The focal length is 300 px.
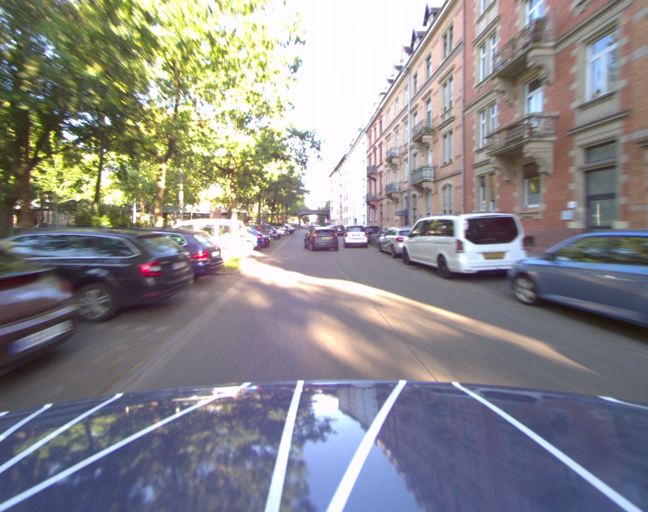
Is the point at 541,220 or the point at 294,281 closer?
the point at 294,281

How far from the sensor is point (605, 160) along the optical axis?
10.7 m

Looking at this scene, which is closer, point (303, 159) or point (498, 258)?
point (498, 258)

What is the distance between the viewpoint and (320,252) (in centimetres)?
1833

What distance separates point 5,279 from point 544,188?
16.0 meters

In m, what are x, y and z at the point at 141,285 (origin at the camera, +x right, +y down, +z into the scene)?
(-2.92, 0.46, 4.62)

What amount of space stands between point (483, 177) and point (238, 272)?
14.5m

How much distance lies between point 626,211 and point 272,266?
11800 mm

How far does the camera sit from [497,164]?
1442 centimetres

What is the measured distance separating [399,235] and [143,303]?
11.8m

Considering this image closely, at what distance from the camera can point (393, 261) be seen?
14.1 meters

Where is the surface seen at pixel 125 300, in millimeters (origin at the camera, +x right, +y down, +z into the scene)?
(-3061, 676, 4473)

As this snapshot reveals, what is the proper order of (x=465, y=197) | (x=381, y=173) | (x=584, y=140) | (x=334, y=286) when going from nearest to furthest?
(x=334, y=286)
(x=584, y=140)
(x=465, y=197)
(x=381, y=173)

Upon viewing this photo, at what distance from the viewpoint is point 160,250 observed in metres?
5.12

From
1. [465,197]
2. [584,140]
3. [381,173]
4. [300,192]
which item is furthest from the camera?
[300,192]

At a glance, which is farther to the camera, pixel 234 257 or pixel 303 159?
pixel 303 159

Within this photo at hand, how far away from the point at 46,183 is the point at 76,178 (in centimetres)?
308

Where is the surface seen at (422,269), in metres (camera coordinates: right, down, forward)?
(3.66, 0.48, 11.88)

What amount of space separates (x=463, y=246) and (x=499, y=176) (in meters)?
9.73

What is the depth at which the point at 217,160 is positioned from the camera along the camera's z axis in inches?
896

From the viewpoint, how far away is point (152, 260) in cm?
476

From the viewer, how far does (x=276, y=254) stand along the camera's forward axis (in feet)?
57.1

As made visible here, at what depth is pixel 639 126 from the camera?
926 centimetres
